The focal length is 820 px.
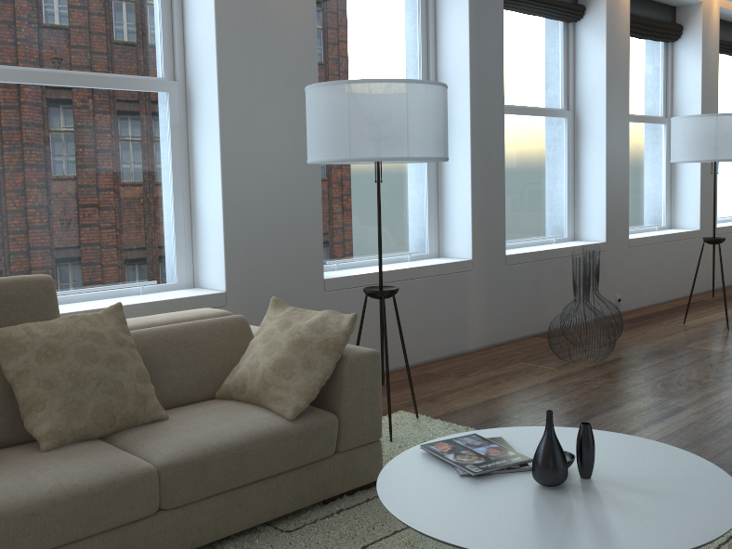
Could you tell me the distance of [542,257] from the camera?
6565 mm

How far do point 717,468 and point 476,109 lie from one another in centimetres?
391

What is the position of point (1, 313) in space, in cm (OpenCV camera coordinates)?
(-131, 14, 304)

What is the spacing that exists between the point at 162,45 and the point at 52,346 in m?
2.25

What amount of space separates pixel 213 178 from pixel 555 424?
7.42 feet

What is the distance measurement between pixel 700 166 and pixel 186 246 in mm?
5835

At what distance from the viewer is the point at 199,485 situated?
2817 millimetres

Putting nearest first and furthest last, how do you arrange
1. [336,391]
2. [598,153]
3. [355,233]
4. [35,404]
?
[35,404]
[336,391]
[355,233]
[598,153]

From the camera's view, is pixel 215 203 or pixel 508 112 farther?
pixel 508 112

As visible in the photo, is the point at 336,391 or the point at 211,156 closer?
the point at 336,391

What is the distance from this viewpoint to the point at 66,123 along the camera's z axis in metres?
4.26

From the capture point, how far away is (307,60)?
484 centimetres

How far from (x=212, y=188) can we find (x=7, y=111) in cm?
107

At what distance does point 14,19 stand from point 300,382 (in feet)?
7.84

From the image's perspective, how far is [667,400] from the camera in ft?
15.0

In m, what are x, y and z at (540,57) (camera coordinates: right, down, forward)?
(1.50, -1.87, 6.97)

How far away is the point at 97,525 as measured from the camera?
2.58m

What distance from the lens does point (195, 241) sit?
476cm

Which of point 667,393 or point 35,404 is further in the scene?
point 667,393

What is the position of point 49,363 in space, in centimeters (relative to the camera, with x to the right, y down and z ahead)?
(-110, 31, 293)

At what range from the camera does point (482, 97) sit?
5.93 m

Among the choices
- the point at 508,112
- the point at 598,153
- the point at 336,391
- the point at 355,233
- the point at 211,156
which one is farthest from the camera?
the point at 598,153

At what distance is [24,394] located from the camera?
288 cm
